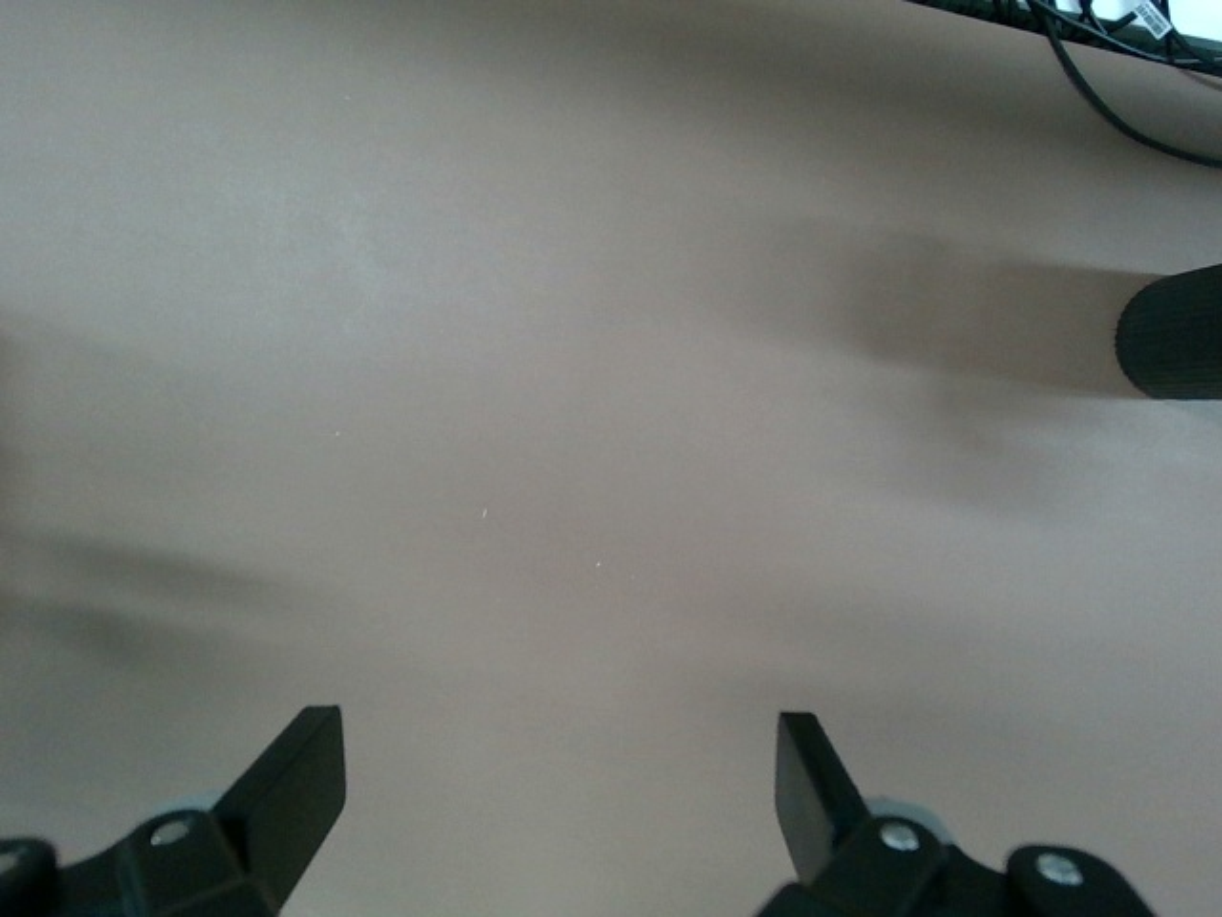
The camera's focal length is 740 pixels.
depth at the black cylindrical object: 493mm
